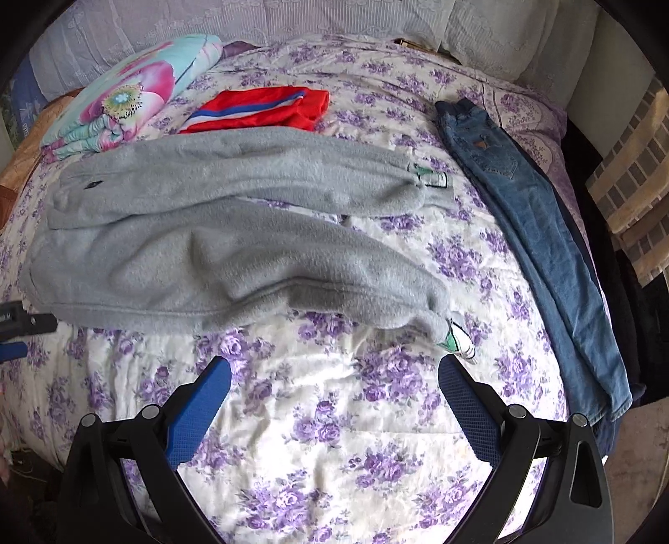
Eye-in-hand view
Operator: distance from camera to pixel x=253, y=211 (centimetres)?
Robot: Its depth is about 26.0 centimetres.
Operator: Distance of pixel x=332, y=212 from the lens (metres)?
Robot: It's 0.295 metres away.
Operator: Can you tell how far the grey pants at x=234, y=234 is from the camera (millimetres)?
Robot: That's 247 millimetres.
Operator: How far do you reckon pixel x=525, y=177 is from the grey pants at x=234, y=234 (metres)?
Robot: I'd say 0.493 metres.
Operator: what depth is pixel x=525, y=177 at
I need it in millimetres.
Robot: Its depth is about 353 millimetres.
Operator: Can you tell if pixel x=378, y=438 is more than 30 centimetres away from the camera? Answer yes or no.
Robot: No
